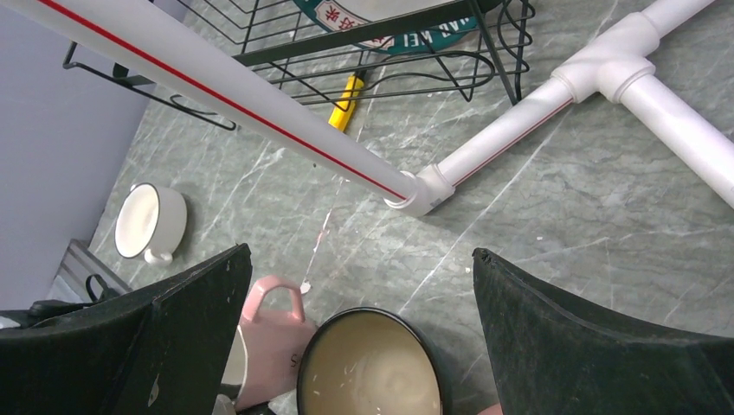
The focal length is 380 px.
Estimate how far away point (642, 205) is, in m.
0.268
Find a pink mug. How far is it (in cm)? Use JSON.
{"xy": [273, 335], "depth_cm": 29.2}
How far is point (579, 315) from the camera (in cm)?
8.0
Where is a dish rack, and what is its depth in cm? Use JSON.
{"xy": [246, 22], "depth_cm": 59.7}
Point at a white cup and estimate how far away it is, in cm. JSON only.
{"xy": [164, 218], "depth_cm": 49.5}
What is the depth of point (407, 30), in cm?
22.9
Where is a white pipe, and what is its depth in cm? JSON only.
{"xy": [699, 144], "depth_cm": 24.0}
